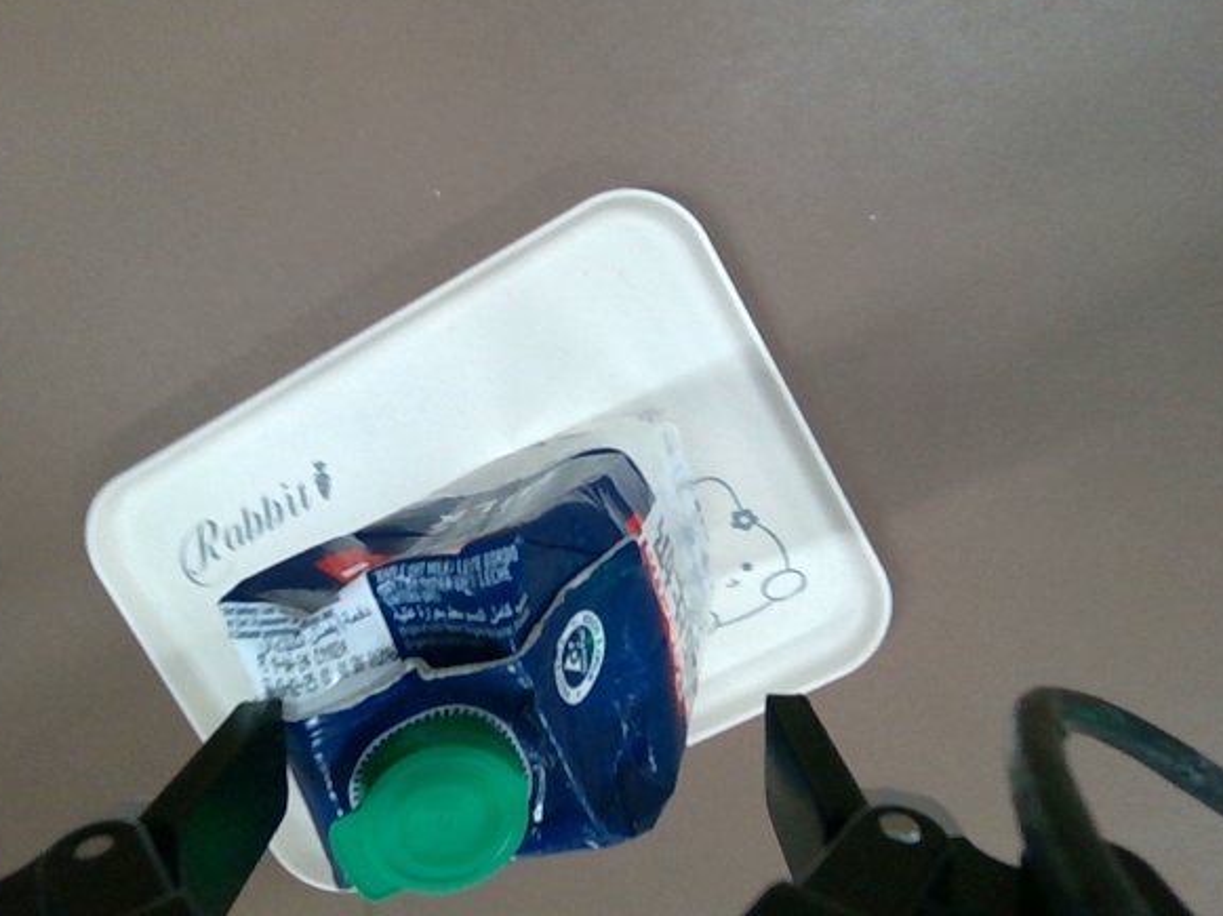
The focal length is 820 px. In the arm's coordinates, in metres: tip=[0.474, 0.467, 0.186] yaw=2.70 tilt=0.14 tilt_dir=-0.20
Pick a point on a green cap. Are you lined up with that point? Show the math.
Green cap: at (430, 805)
Where the gripper would land: (526, 710)
Gap right in the picture ~ -0.008 m
Gap up in the picture ~ 0.002 m
Picture right, in the arm's axes = (cos(yaw), sin(yaw)) = (cos(2.70), sin(2.70)) = (-0.904, 0.427)
Picture up, in the arm's axes = (-sin(yaw), cos(yaw)) = (-0.427, -0.904)
Move = gap right * picture right + gap up * picture up = -0.008 * (-0.904, 0.427) + 0.002 * (-0.427, -0.904) = (0.006, -0.005) m
New position = tip + move = (0.474, 0.467) + (0.006, -0.005) = (0.480, 0.462) m
Distance to move = sqrt(0.006**2 + (-0.005)**2) = 0.008 m
Lined up (within 0.02 m)? 0.008 < 0.02, so yes
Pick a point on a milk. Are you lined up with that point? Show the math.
Milk: at (512, 622)
Where the gripper would land: (526, 710)
Gap right in the picture ~ 0.001 m
Gap up in the picture ~ 0.025 m
Picture right, in the arm's axes = (cos(yaw), sin(yaw)) = (cos(2.70), sin(2.70)) = (-0.904, 0.427)
Picture up, in the arm's axes = (-sin(yaw), cos(yaw)) = (-0.427, -0.904)
Move = gap right * picture right + gap up * picture up = 0.001 * (-0.904, 0.427) + 0.025 * (-0.427, -0.904) = (-0.012, -0.022) m
New position = tip + move = (0.474, 0.467) + (-0.012, -0.022) = (0.462, 0.445) m
Distance to move = sqrt((-0.012)**2 + (-0.022)**2) = 0.025 m
Lined up (within 0.02 m)? 0.025 >= 0.02, so no
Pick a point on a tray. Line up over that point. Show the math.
Tray: at (533, 367)
Where the gripper would land: (526, 710)
Gap right in the picture ~ -0.030 m
Gap up in the picture ~ 0.052 m
Picture right, in the arm's axes = (cos(yaw), sin(yaw)) = (cos(2.70), sin(2.70)) = (-0.904, 0.427)
Picture up, in the arm's axes = (-sin(yaw), cos(yaw)) = (-0.427, -0.904)
Move = gap right * picture right + gap up * picture up = -0.030 * (-0.904, 0.427) + 0.052 * (-0.427, -0.904) = (0.005, -0.060) m
New position = tip + move = (0.474, 0.467) + (0.005, -0.060) = (0.479, 0.407) m
Distance to move = sqrt(0.005**2 + (-0.060)**2) = 0.060 m
Lined up before the move (within 0.02 m)? 0.060 >= 0.02, so no
